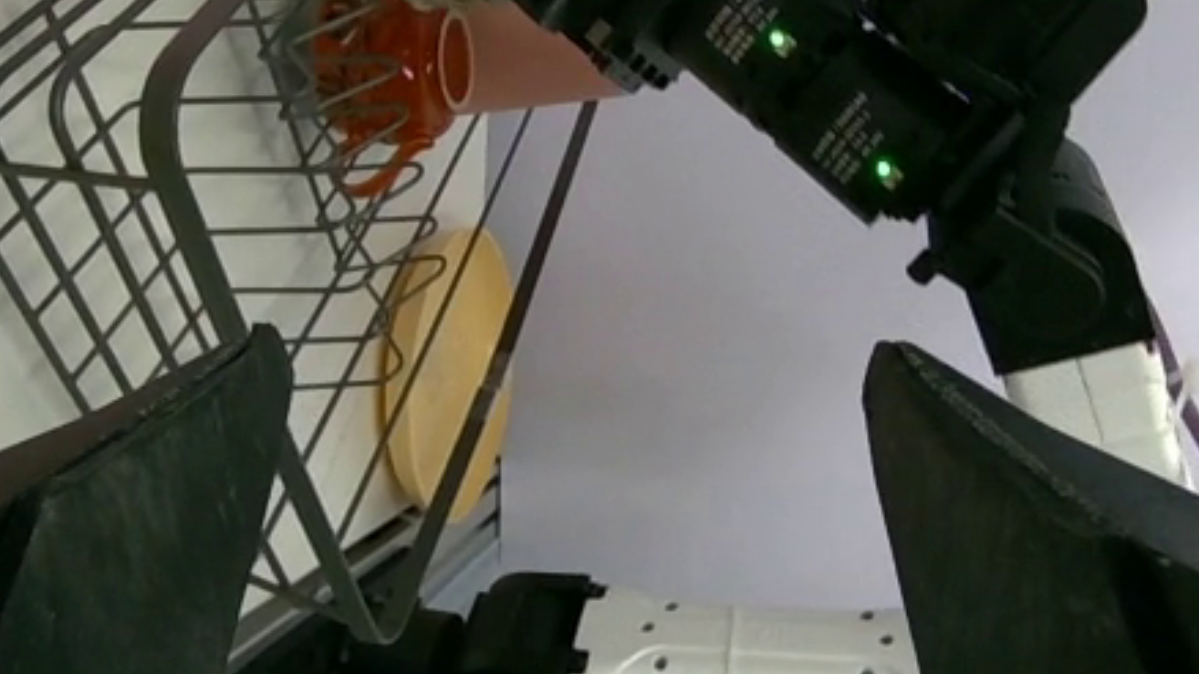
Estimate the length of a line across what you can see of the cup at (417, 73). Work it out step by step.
Real size ≈ 7.9 cm
Opposite edges: (322, 99), (475, 58)
Size in the image = sqrt((475 - 322)^2 + (99 - 58)^2) = 158 px
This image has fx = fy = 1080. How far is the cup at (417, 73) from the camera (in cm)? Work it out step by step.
Depth = focal length * real size / size in the image = 1080 * 7.9 / 158 = 54.0 cm
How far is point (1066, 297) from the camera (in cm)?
36.5
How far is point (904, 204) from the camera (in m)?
0.371
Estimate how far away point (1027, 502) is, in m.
0.091
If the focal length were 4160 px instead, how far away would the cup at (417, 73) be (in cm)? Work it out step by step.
Depth = focal length * real size / size in the image = 4160 * 7.9 / 158 = 208.0 cm
